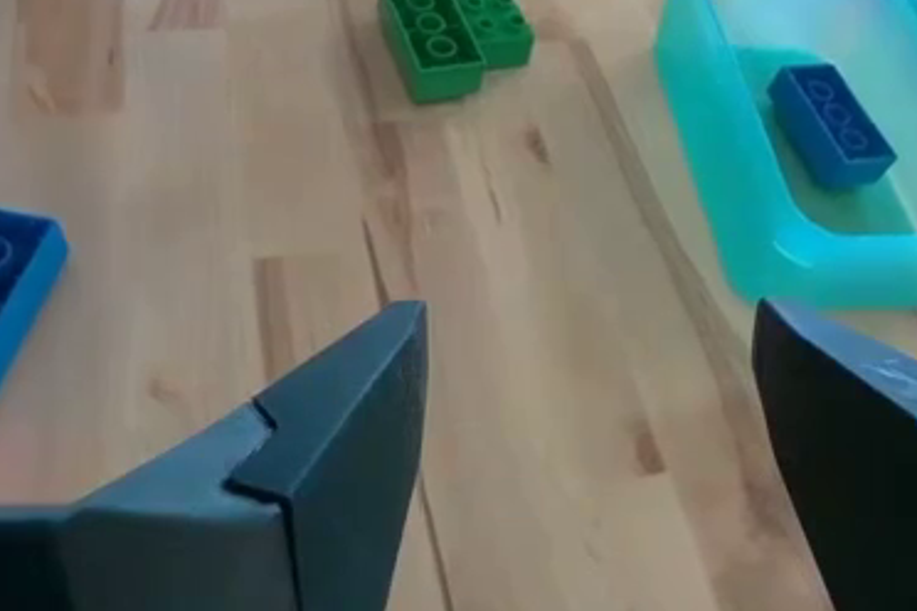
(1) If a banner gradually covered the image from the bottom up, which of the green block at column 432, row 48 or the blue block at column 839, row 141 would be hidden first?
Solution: the blue block
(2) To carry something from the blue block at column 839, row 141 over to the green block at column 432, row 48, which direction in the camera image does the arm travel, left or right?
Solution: left
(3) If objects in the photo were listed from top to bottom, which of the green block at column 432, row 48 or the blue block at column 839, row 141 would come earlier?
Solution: the green block
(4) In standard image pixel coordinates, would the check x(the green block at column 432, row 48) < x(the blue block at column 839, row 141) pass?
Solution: yes
